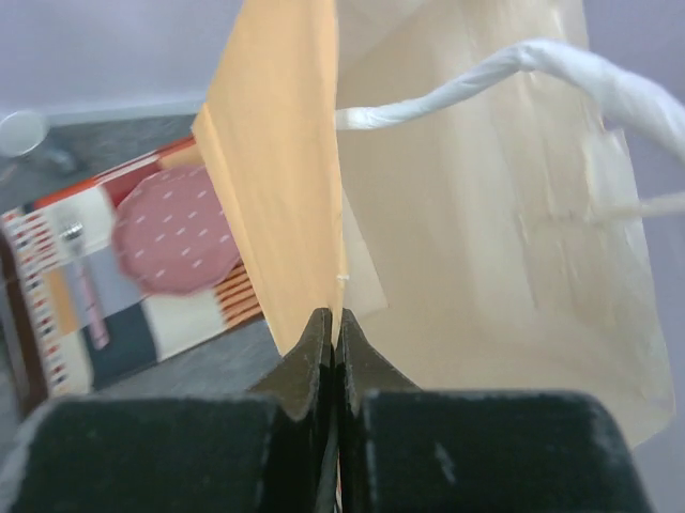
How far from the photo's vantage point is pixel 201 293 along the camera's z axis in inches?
22.24

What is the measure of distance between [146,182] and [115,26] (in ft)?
0.670

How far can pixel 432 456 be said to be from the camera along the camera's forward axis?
3.1 centimetres

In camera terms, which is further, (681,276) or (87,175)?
(87,175)

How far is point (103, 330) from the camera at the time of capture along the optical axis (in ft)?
1.811

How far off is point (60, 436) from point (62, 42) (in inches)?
27.73

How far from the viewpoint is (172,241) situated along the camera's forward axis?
0.582m

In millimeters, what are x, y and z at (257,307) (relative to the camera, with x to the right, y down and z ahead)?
(-110, 66, 553)

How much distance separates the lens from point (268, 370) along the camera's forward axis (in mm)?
535

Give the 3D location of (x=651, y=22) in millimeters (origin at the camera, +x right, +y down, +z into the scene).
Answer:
(300, -227, 401)

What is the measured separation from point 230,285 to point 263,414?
1.814 feet

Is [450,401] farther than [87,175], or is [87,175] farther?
[87,175]

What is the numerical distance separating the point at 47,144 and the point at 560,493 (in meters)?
0.694

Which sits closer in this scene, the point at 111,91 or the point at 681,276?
the point at 681,276

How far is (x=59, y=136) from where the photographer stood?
0.652 m

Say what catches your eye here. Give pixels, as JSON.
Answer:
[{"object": "tan paper bag", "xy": [284, 182]}]

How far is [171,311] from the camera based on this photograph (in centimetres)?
55.9

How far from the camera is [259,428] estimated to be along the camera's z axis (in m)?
0.033
